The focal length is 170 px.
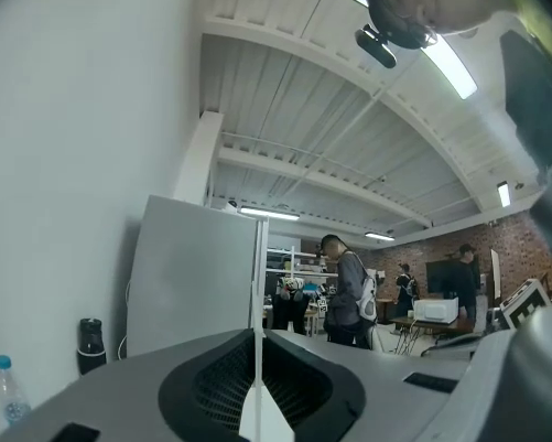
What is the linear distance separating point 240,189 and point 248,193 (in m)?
0.216

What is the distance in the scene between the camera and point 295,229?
4.100 m

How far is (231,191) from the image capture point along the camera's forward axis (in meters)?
3.361

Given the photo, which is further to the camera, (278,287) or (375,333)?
(278,287)

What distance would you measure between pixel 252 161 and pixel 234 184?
95.4cm

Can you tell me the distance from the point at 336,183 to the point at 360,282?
1.940 metres

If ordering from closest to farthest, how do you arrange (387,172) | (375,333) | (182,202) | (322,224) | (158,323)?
(158,323) < (182,202) < (375,333) < (387,172) < (322,224)

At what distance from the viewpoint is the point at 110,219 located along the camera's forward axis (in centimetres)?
45.2

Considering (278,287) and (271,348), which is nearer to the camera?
(271,348)

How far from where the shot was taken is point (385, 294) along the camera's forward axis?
4.446 metres

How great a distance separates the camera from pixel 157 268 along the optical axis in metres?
0.507

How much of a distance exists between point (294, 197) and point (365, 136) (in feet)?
6.002

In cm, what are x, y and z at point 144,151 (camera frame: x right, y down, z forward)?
(-61.3, -35.4, 64.6)

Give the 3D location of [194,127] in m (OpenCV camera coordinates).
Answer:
(-0.779, -0.949, 1.457)

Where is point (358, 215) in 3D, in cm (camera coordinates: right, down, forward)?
(208.8, -17.2, 405.7)

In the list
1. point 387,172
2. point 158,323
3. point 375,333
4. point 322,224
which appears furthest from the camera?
point 322,224

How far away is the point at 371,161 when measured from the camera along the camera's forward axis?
92.34 inches

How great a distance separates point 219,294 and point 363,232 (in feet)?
16.004

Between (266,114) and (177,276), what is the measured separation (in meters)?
1.884

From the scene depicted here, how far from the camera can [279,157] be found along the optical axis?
2440 mm

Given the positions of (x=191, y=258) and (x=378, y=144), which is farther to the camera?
(x=378, y=144)

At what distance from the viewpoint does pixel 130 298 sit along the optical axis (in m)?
0.425

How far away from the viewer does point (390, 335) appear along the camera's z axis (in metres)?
3.001
